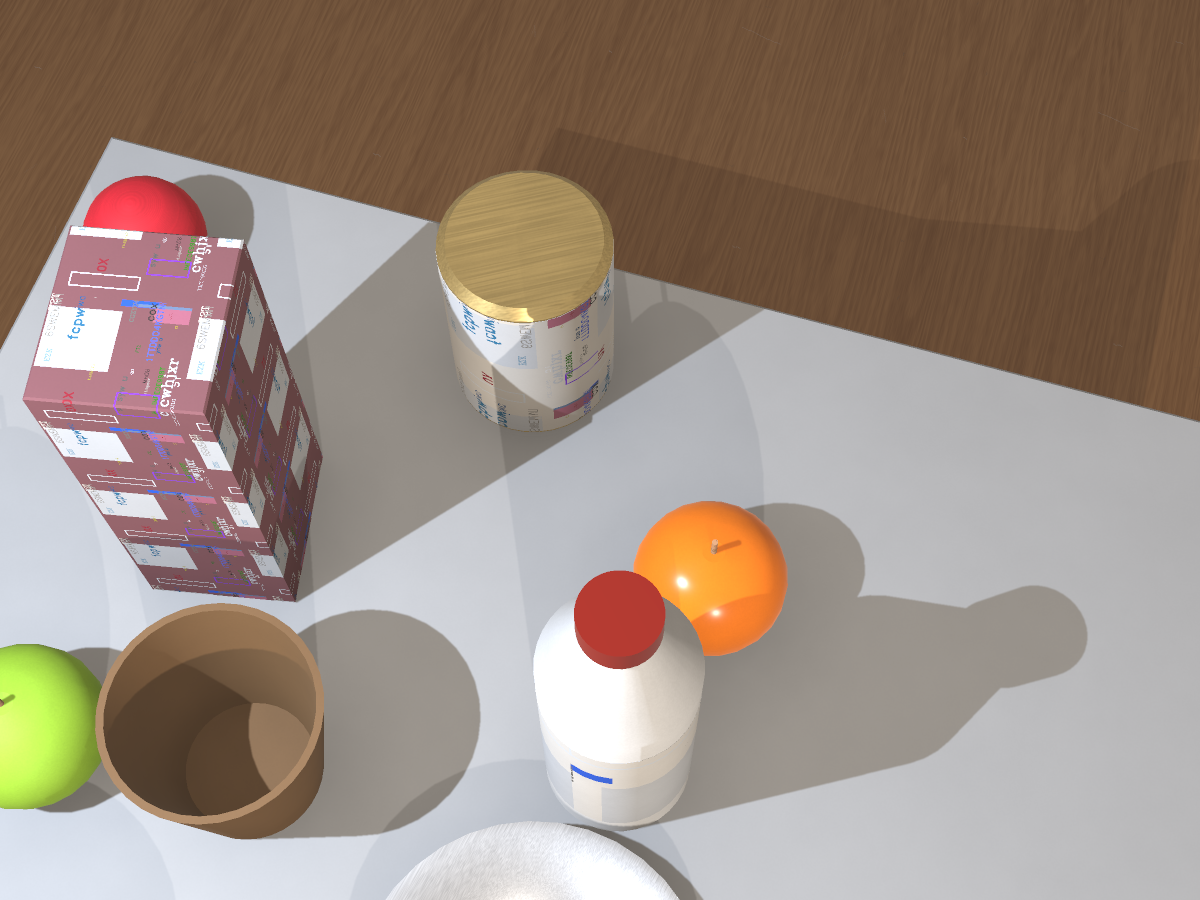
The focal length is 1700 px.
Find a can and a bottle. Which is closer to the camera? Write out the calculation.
Can: pixel (529, 298), depth ≈ 68.8 cm
Bottle: pixel (618, 701), depth ≈ 57.6 cm
Comparison: 57.6 < 68.8
Closer: bottle
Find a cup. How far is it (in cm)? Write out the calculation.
Pixel: (215, 721)
Endpoints: (209, 604), (209, 831)
Size in pixels = 831 - 604 = 227 px
Actual size ≈ 8.7 cm
Depth = focal length × actual size / size in pixels = 1700 × 8.7 / 227 = 65.2 cm
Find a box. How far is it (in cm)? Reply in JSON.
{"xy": [179, 410], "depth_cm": 58.2}
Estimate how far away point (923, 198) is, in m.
1.608
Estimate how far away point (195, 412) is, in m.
0.582
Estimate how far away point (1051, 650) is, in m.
0.737
